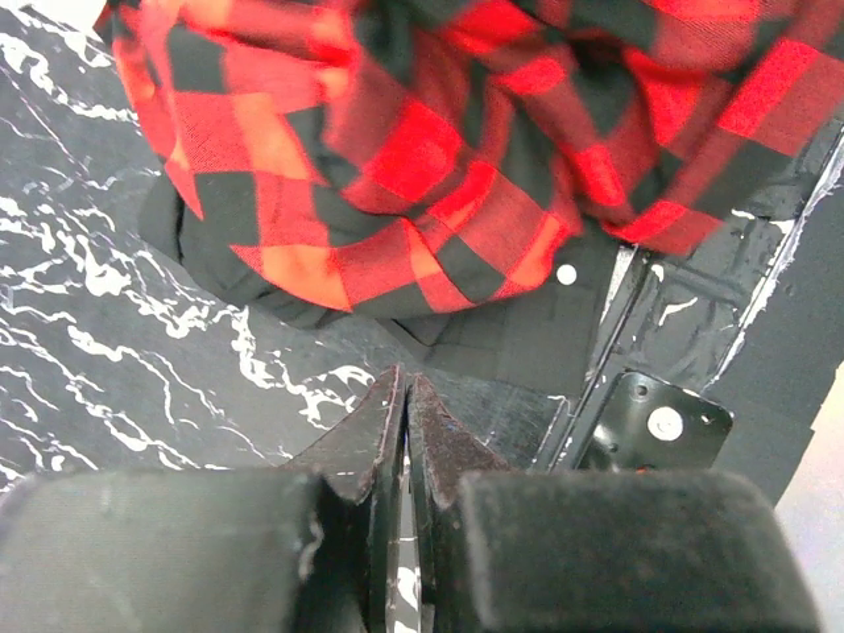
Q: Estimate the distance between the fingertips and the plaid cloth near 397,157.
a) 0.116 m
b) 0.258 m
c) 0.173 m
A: a)
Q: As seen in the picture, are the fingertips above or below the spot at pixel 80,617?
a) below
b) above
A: b)
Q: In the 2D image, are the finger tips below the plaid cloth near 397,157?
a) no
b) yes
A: b)
